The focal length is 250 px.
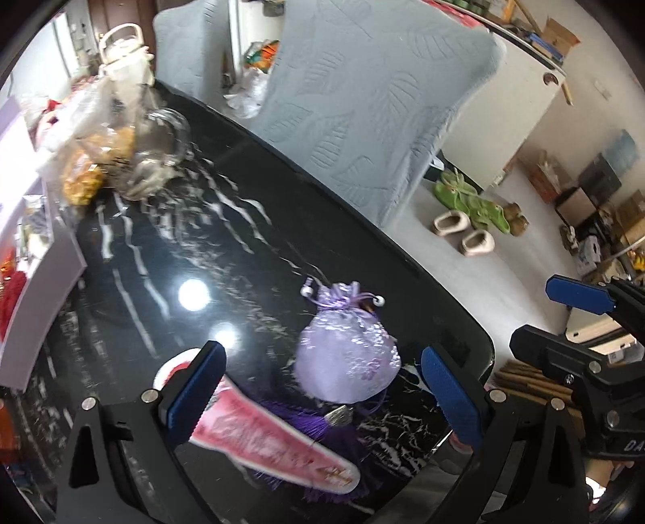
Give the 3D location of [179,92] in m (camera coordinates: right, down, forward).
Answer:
(-0.271, -0.347, 0.324)

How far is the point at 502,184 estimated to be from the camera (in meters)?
1.371

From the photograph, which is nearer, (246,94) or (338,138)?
(338,138)

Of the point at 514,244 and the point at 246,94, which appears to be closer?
the point at 514,244

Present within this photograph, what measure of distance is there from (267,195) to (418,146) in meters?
0.263

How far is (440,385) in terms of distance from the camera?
0.285ft

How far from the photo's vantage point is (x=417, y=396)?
0.535ft

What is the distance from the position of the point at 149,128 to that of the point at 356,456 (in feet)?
1.058

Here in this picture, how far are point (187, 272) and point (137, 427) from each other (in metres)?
0.159

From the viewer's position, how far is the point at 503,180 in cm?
139.2

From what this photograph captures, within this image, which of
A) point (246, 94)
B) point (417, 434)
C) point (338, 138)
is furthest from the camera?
point (246, 94)

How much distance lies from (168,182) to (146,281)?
0.389ft

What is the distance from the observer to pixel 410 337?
18.2 cm

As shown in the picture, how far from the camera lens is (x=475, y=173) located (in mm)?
1195

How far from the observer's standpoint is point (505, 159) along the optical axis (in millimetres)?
983

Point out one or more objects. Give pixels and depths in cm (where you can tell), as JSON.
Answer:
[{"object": "black marble table", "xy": [169, 258], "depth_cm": 19.1}, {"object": "lilac drawstring pouch", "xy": [346, 359], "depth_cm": 13.7}, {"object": "glass jar", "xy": [157, 149]}]

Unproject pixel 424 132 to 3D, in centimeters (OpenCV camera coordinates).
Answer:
(15.9, -21.7, 31.3)

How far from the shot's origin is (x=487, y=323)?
94.5 cm
